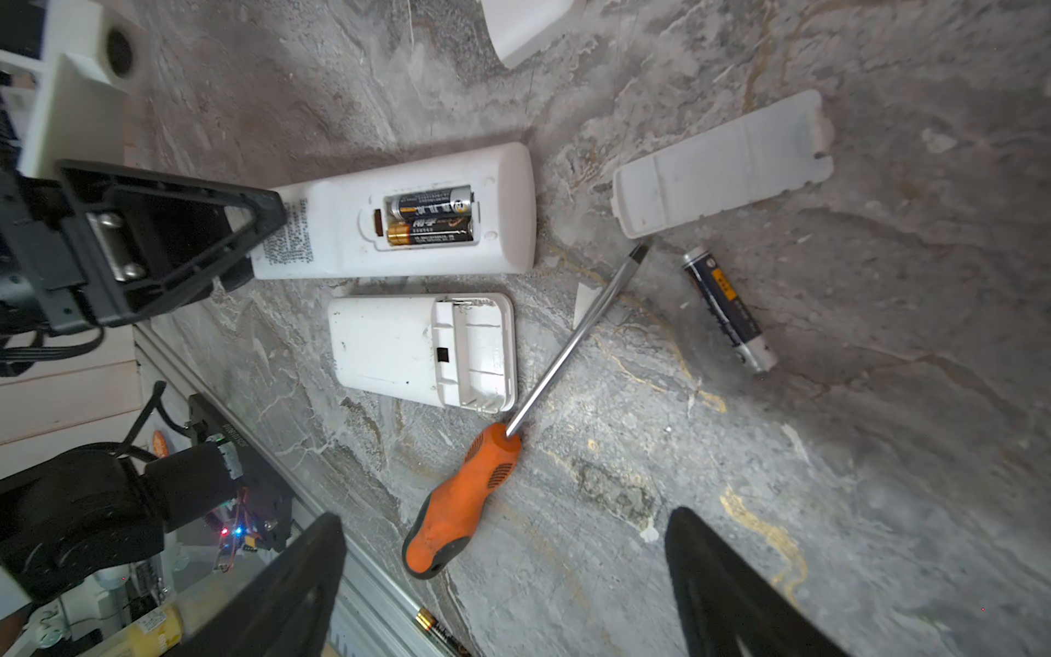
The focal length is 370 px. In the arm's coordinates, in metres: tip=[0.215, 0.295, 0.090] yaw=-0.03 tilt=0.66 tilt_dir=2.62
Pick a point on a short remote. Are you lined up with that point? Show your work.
Short remote: at (420, 349)
Going straight down, the gripper lands at: (598, 420)
Error right in the picture ≈ -0.086 m
Error up in the picture ≈ 0.021 m
Picture right, in the arm's axes = (cos(yaw), sin(yaw)) = (cos(-0.03), sin(-0.03)) = (1.000, -0.030)
Picture up, in the arm's axes = (-sin(yaw), cos(yaw)) = (0.030, 1.000)
Move = error right × picture right + error up × picture up = -0.086 × (1.000, -0.030) + 0.021 × (0.030, 1.000) = (-0.085, 0.024) m
New position = tip + move = (0.215, 0.295) + (-0.085, 0.024) = (0.130, 0.319) m
Distance to move = √((-0.085)² + 0.024²) = 0.088 m
Lined up (within 0.02 m)? 0.088 ≥ 0.02, so no
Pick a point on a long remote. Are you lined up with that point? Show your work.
Long remote: at (398, 209)
Going straight down, the gripper lands at: (598, 420)
Error right in the picture ≈ -0.087 m
Error up in the picture ≈ 0.083 m
Picture right, in the arm's axes = (cos(yaw), sin(yaw)) = (cos(-0.03), sin(-0.03)) = (1.000, -0.030)
Picture up, in the arm's axes = (-sin(yaw), cos(yaw)) = (0.030, 1.000)
Move = error right × picture right + error up × picture up = -0.087 × (1.000, -0.030) + 0.083 × (0.030, 1.000) = (-0.085, 0.086) m
New position = tip + move = (0.215, 0.295) + (-0.085, 0.086) = (0.130, 0.381) m
Distance to move = √((-0.085)² + 0.086²) = 0.121 m
Lined up (within 0.02 m)? 0.121 ≥ 0.02, so no
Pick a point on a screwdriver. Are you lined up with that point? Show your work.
Screwdriver: at (466, 500)
Going straight down, the gripper lands at: (598, 420)
Error right in the picture ≈ -0.056 m
Error up in the picture ≈ -0.045 m
Picture right, in the arm's axes = (cos(yaw), sin(yaw)) = (cos(-0.03), sin(-0.03)) = (1.000, -0.030)
Picture up, in the arm's axes = (-sin(yaw), cos(yaw)) = (0.030, 1.000)
Move = error right × picture right + error up × picture up = -0.056 × (1.000, -0.030) + (-0.045) × (0.030, 1.000) = (-0.057, -0.043) m
New position = tip + move = (0.215, 0.295) + (-0.057, -0.043) = (0.158, 0.252) m
Distance to move = √((-0.057)² + (-0.043)²) = 0.071 m
Lined up (within 0.02 m)? 0.071 ≥ 0.02, so no
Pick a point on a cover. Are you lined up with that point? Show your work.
Cover: at (723, 165)
Going straight down, the gripper lands at: (598, 420)
Error right in the picture ≈ 0.038 m
Error up in the picture ≈ 0.092 m
Picture right, in the arm's axes = (cos(yaw), sin(yaw)) = (cos(-0.03), sin(-0.03)) = (1.000, -0.030)
Picture up, in the arm's axes = (-sin(yaw), cos(yaw)) = (0.030, 1.000)
Move = error right × picture right + error up × picture up = 0.038 × (1.000, -0.030) + 0.092 × (0.030, 1.000) = (0.041, 0.091) m
New position = tip + move = (0.215, 0.295) + (0.041, 0.091) = (0.256, 0.386) m
Distance to move = √(0.041² + 0.091²) = 0.100 m
Lined up (within 0.02 m)? 0.100 ≥ 0.02, so no
